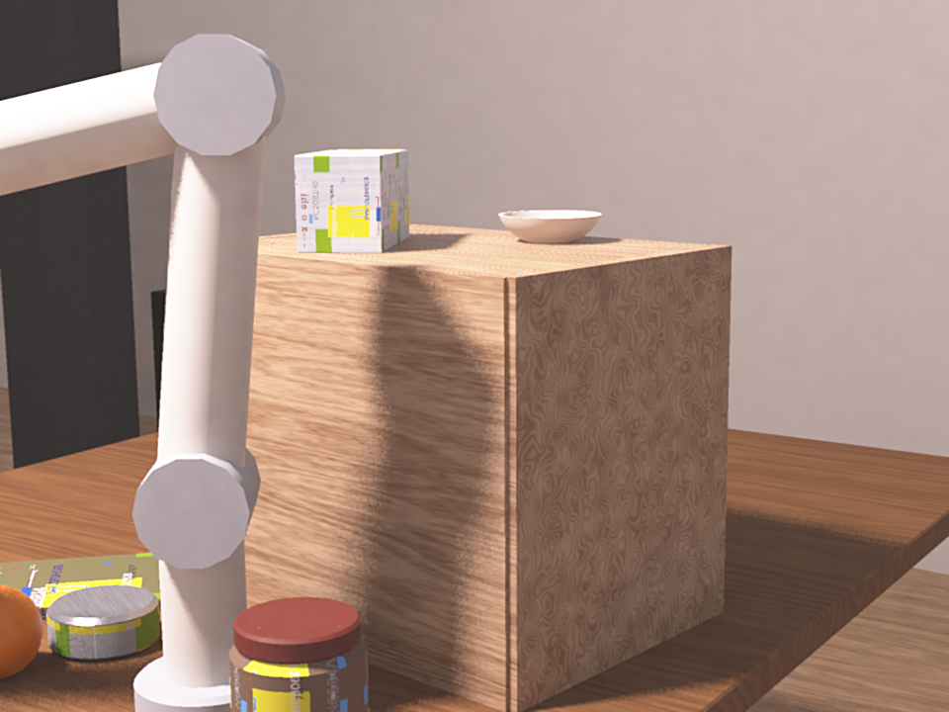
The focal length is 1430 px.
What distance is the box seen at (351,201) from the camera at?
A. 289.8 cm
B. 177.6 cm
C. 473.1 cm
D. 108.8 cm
D
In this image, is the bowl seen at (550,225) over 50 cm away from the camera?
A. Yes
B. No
A
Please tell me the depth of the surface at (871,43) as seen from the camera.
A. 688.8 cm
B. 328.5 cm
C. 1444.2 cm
B
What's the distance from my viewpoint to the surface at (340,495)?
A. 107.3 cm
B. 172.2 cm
A
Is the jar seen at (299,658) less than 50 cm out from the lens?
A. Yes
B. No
B
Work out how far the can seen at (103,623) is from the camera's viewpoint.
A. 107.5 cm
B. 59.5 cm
A
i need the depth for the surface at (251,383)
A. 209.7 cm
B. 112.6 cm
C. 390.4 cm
B
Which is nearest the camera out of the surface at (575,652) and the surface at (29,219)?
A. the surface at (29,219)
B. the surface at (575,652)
B
